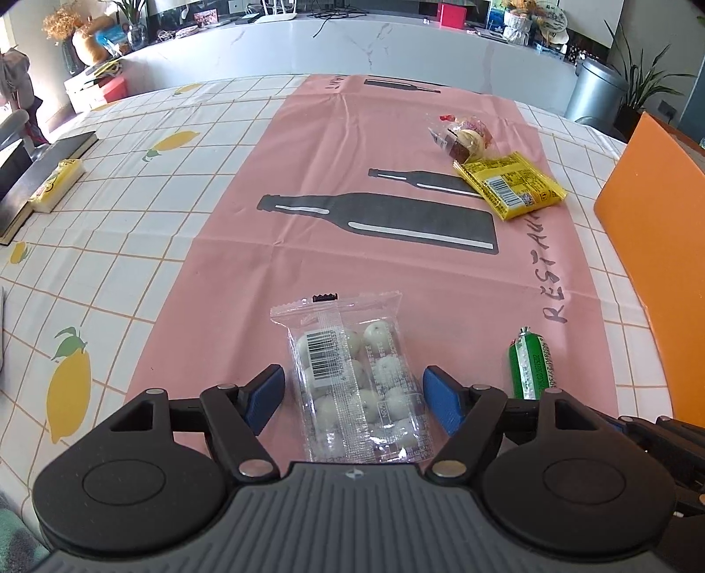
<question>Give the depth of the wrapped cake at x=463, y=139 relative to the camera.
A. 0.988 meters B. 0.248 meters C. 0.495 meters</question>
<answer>B.</answer>
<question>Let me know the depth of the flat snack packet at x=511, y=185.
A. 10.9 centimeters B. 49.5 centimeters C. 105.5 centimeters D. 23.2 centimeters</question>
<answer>D.</answer>
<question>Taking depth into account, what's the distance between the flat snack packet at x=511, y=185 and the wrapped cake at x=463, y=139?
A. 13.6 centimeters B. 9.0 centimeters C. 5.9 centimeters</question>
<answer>C.</answer>
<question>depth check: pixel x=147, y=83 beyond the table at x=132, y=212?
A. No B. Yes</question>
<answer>B.</answer>
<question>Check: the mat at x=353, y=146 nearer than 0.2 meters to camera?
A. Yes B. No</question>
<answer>B.</answer>
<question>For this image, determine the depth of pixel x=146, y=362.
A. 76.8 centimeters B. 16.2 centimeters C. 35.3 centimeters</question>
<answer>B.</answer>
